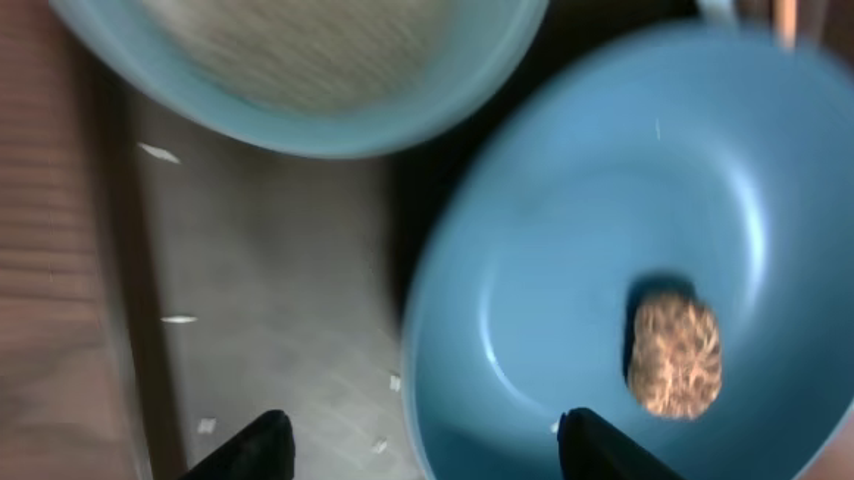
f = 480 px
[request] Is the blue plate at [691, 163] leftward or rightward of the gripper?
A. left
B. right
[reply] B.
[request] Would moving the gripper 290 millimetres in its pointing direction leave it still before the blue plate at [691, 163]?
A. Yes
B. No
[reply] B.
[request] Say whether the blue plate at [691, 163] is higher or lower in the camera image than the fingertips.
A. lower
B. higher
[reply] B.
